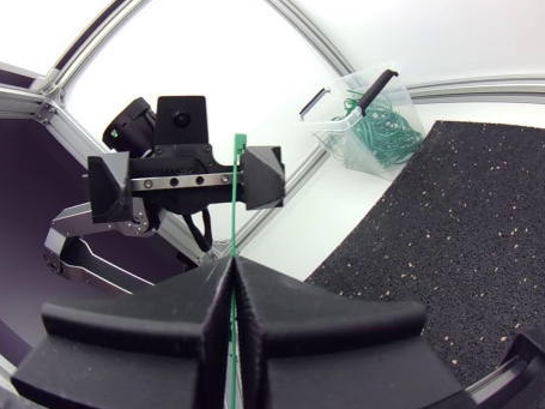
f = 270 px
Prompt: From this vantage point, how far off is the point at (440, 92)?
[a] 51.5cm
[b] 28.5cm
Response: a

Prompt: Which is at less depth: the point at (191, 139) or the point at (416, 144)?
[a] the point at (191, 139)
[b] the point at (416, 144)
Response: a

Prompt: What distance is the point at (320, 181) from the camera at?
[a] 134.3cm
[b] 24.5cm
[c] 43.2cm
[d] 76.2cm
Response: d

Prompt: Which is the closer of the two, the point at (122, 43) or the point at (456, 166)?
[a] the point at (456, 166)
[b] the point at (122, 43)
Response: a

Prompt: I'm checking: the point at (220, 92) further than 50cm from the camera?
[a] No
[b] Yes
Response: b

